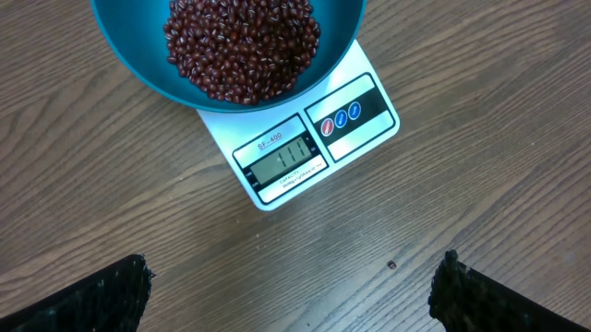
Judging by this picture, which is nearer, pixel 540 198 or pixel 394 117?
pixel 394 117

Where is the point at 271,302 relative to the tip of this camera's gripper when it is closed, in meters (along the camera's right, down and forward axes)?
(-0.022, 0.094, 0.184)

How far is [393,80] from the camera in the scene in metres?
0.291

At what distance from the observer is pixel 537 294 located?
0.297 meters

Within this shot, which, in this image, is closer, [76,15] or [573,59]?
[76,15]

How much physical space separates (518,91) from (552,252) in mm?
165

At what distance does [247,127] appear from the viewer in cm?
25.7

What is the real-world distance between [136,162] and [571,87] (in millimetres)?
435

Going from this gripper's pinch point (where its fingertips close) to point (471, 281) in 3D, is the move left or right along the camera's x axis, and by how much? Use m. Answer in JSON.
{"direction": "right", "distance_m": 0.047}

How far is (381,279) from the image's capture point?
11.30 inches

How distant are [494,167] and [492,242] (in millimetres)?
74

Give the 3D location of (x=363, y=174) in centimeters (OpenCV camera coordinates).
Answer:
(6.3, 0.7, 28.7)

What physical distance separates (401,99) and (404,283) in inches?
7.04

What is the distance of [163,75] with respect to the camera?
8.43 inches

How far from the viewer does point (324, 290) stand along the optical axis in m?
0.283

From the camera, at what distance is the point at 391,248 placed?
0.288m

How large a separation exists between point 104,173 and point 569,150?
45.4 centimetres

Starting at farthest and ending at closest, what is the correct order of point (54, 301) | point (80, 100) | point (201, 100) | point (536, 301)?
point (536, 301) > point (80, 100) > point (201, 100) > point (54, 301)

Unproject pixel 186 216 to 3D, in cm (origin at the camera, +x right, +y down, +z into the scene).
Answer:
(-10.2, 4.5, 27.6)

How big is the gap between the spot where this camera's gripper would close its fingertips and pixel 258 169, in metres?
0.174

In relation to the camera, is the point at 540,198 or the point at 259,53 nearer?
the point at 259,53

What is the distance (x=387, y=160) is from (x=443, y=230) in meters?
0.089

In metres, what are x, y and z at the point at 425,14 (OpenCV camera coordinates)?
(0.127, -0.151, 0.294)

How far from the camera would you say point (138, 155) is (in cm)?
27.4

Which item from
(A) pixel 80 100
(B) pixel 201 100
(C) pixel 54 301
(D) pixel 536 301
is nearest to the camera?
(C) pixel 54 301

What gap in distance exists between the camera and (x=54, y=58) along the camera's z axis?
0.887ft

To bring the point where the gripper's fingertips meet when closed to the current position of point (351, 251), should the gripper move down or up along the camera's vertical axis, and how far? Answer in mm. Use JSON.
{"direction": "down", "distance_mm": 47}
